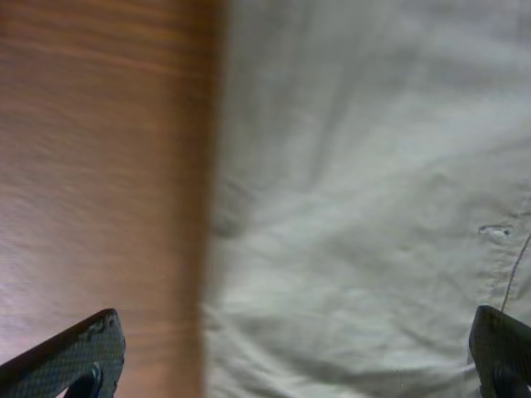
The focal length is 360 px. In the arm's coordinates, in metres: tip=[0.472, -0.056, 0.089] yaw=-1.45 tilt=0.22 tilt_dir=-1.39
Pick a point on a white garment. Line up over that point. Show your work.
White garment: pixel (435, 189)
Going straight down, the gripper lands at: (256, 187)
Offset right in the picture ~ 0.103 m
Offset up in the picture ~ -0.012 m
Picture right, in the arm's axes = (cos(yaw), sin(yaw)) = (cos(-1.45), sin(-1.45)) = (0.121, -0.993)
Picture up, in the arm's axes = (-sin(yaw), cos(yaw)) = (0.993, 0.121)
Move = offset right * picture right + offset up * picture up = 0.103 * (0.121, -0.993) + (-0.012) * (0.993, 0.121) = (0.001, -0.104) m
Target = tip + move = (0.472, -0.056) + (0.001, -0.104) = (0.473, -0.160) m
Length of the move = sqrt(0.001**2 + (-0.104)**2) = 0.104 m
Lined up before the move (within 0.02 m)? 0.104 >= 0.02, so no
